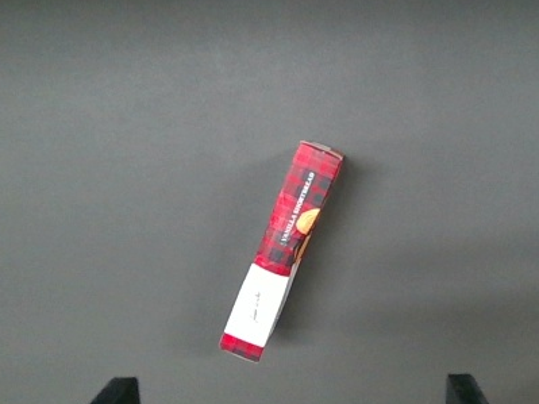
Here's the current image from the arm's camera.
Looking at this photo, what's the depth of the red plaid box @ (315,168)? 0.476 m
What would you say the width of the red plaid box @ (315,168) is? 0.042 m
